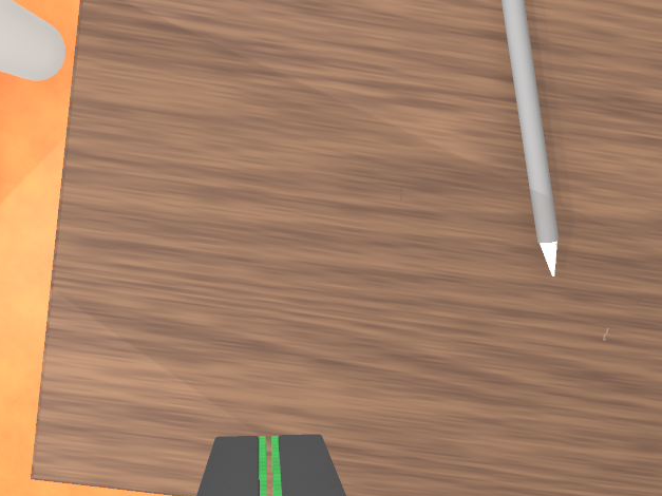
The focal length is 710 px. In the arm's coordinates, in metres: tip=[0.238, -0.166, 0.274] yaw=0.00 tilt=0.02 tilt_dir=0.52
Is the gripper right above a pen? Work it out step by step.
Pen: at (531, 128)
Going straight down, the gripper lands at: (252, 270)
Error right in the image ≈ 0.125 m
Error up in the image ≈ 0.062 m
Image right, in the arm's axes = (cos(yaw), sin(yaw)) = (cos(0.00), sin(0.00)) = (1.000, 0.000)
Image up, in the arm's axes = (-sin(yaw), cos(yaw)) = (0.000, 1.000)
Move = error right * image right + error up * image up = 0.125 * (1.000, 0.000) + 0.062 * (0.000, 1.000) = (0.125, 0.062) m
Goal = tip + move = (0.238, -0.166) + (0.125, 0.062) = (0.363, -0.104) m
Length of the move = sqrt(0.125^2 + 0.062^2) = 0.140 m
Lined up (within 0.02 m)? 0.140 >= 0.02, so no
